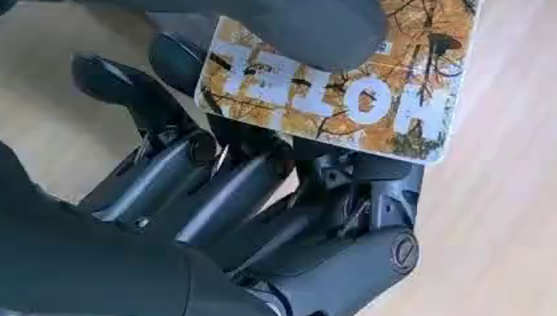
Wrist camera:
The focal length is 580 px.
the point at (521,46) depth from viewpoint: 18.2 centimetres.
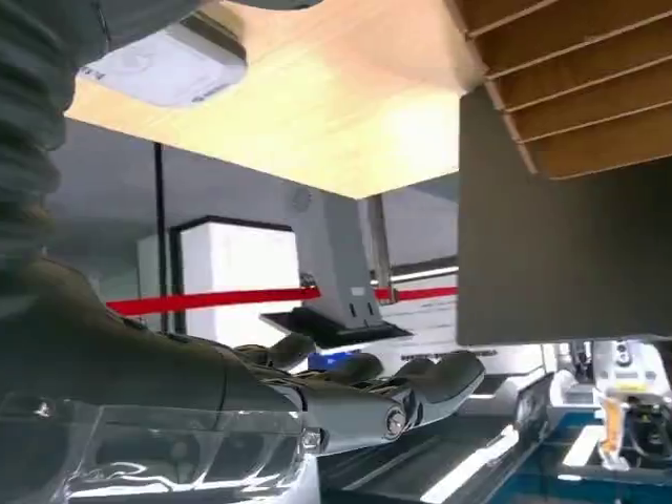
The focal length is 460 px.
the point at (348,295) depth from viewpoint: 150.6 centimetres.
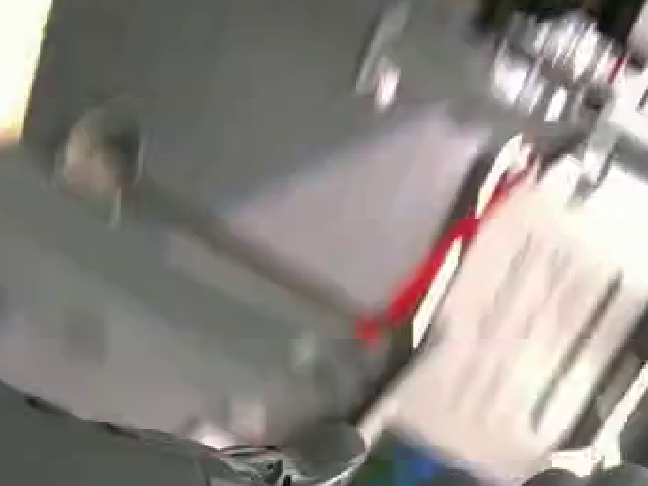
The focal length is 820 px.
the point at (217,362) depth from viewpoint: 141.6 centimetres.
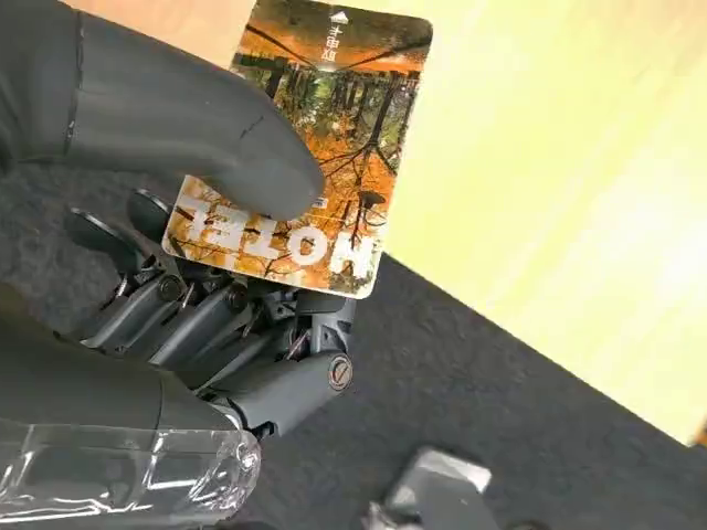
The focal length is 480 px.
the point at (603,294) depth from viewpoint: 29.5 centimetres.
